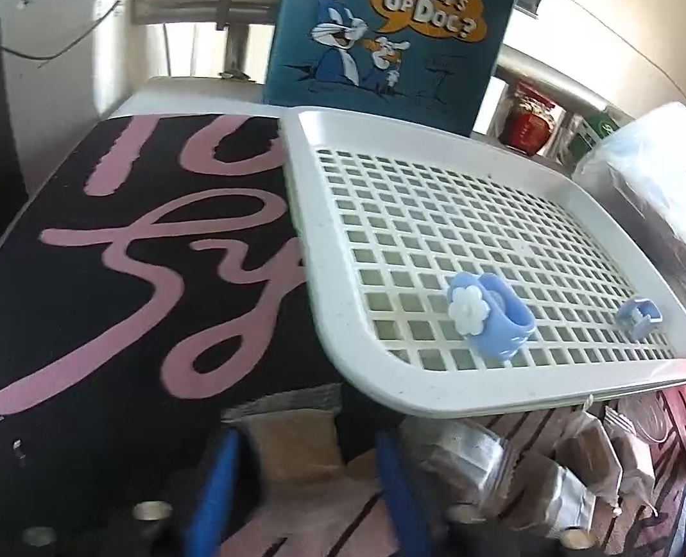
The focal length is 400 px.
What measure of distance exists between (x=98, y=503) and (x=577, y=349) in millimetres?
231

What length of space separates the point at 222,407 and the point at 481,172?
306 mm

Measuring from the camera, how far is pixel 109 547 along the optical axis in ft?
0.168

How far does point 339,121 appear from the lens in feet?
0.968

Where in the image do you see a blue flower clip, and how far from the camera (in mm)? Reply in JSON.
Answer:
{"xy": [489, 316], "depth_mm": 157}

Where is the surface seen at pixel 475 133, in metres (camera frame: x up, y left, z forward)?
(0.215, -0.194, 0.530)

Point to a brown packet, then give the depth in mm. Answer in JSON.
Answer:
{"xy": [297, 450], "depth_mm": 107}

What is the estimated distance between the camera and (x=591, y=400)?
0.131m

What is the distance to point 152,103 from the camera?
0.348 metres

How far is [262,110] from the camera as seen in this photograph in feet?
1.245

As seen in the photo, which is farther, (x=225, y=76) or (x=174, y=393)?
(x=225, y=76)

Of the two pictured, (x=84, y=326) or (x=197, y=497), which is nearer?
(x=197, y=497)

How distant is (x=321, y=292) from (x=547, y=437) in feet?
0.405

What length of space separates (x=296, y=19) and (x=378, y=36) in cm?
9.3

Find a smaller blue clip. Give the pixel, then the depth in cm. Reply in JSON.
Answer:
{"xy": [638, 316], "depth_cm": 21.2}

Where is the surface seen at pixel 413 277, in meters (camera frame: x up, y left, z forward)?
(0.001, -0.035, 0.194)

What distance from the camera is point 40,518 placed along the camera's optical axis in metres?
0.077

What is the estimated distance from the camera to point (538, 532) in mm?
106

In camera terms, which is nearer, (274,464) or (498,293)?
(274,464)

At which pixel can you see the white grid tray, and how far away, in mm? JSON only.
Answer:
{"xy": [310, 213], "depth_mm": 168}

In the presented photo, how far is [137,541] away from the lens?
0.178 feet
